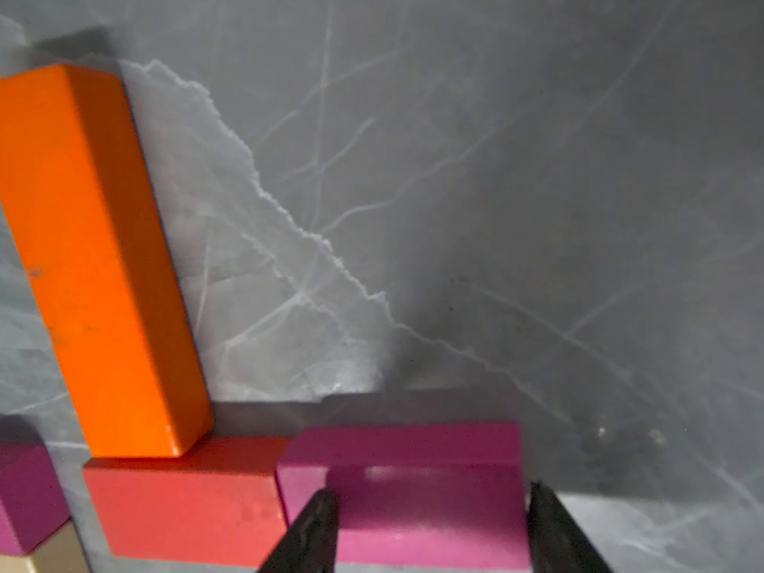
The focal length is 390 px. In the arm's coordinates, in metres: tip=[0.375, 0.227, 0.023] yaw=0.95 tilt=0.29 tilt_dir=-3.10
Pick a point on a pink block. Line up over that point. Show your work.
Pink block: at (429, 486)
Where the gripper would land: (418, 512)
Error right in the picture ≈ 0.003 m
Error up in the picture ≈ 0.010 m
Picture right, in the arm's axes = (cos(yaw), sin(yaw)) = (cos(0.95), sin(0.95)) = (0.582, 0.813)
Picture up, in the arm's axes = (-sin(yaw), cos(yaw)) = (-0.813, 0.582)
Move = error right × picture right + error up × picture up = 0.003 × (0.582, 0.813) + 0.010 × (-0.813, 0.582) = (-0.006, 0.008) m
New position = tip + move = (0.375, 0.227) + (-0.006, 0.008) = (0.369, 0.235) m
Distance to move = √((-0.006)² + 0.008²) = 0.010 m
Lined up to begin with (within 0.02 m)? 0.010 < 0.02, so yes
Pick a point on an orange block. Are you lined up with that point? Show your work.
Orange block: at (52, 117)
Where the gripper would land: (418, 512)
Error right in the picture ≈ -0.080 m
Error up in the picture ≈ 0.086 m
Picture right, in the arm's axes = (cos(yaw), sin(yaw)) = (cos(0.95), sin(0.95)) = (0.582, 0.813)
Picture up, in the arm's axes = (-sin(yaw), cos(yaw)) = (-0.813, 0.582)
Move = error right × picture right + error up × picture up = -0.080 × (0.582, 0.813) + 0.086 × (-0.813, 0.582) = (-0.116, -0.015) m
New position = tip + move = (0.375, 0.227) + (-0.116, -0.015) = (0.259, 0.212) m
Distance to move = √((-0.116)² + (-0.015)²) = 0.117 m
Lined up (within 0.02 m)? 0.117 ≥ 0.02, so no
